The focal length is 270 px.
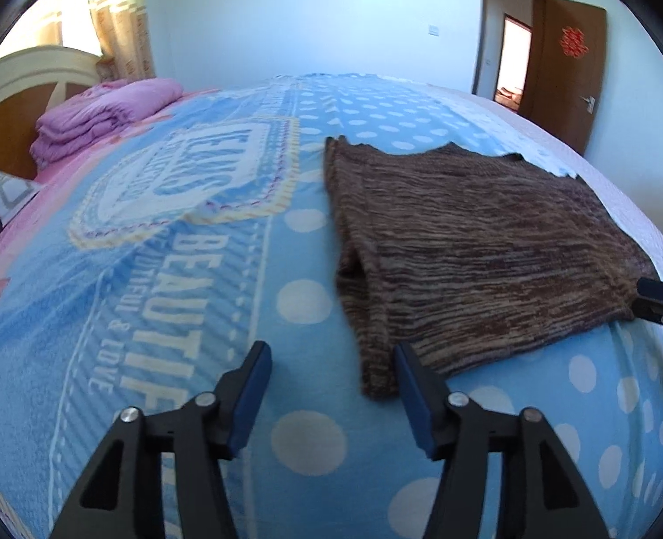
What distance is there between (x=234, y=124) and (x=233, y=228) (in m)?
0.278

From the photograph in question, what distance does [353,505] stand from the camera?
0.228 ft

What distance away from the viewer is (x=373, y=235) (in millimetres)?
158

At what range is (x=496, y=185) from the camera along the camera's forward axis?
0.223 m

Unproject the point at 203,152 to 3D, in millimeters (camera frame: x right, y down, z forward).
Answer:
(-157, -146, 283)

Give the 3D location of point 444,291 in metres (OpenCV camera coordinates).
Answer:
(0.061, 0.012, 0.136)

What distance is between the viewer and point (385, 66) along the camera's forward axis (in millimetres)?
1540

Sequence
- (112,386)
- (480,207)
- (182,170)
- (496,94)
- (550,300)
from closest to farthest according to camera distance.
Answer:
(112,386) → (550,300) → (480,207) → (182,170) → (496,94)

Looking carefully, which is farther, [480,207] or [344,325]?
[480,207]

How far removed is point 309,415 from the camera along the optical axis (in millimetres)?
95

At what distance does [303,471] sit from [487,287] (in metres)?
0.137

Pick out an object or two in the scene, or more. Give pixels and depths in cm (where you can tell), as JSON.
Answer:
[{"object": "folded pink quilt", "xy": [102, 116]}, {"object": "cream headboard", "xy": [27, 71]}, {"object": "brown door", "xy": [573, 67]}, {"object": "brown striped knit garment", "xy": [468, 252], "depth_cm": 15.5}, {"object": "blue polka-dot blanket", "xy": [305, 441], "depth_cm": 8.7}]

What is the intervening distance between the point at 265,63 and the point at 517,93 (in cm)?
357.7

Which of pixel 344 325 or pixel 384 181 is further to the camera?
pixel 384 181

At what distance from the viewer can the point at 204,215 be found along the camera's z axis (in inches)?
7.23

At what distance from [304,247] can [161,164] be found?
25.5 cm

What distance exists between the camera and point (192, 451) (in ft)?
0.161

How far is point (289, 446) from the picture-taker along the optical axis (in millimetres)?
86
